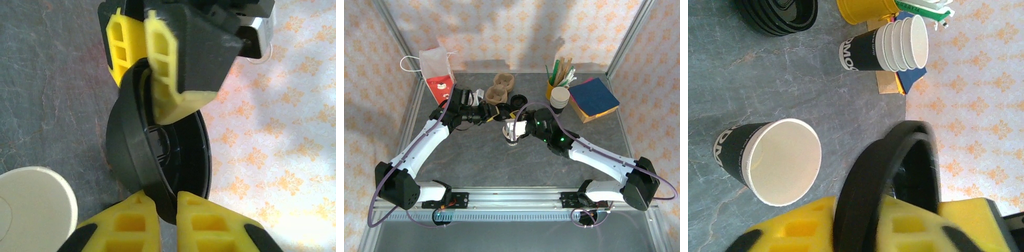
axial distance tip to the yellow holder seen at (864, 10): 393 mm
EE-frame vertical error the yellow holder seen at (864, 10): up: 101 mm
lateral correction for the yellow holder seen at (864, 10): right
